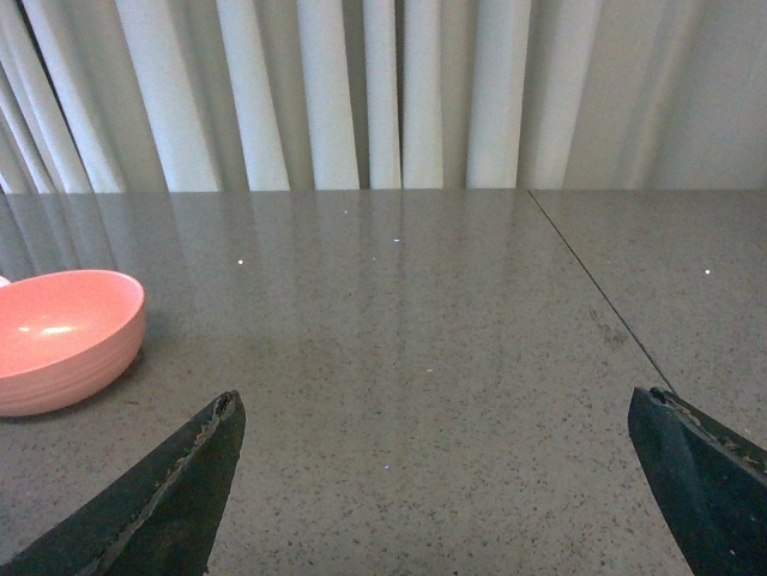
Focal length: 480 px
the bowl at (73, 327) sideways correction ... left by 10.2 inches
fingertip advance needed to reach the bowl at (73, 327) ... 9.4 inches
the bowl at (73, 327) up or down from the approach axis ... down
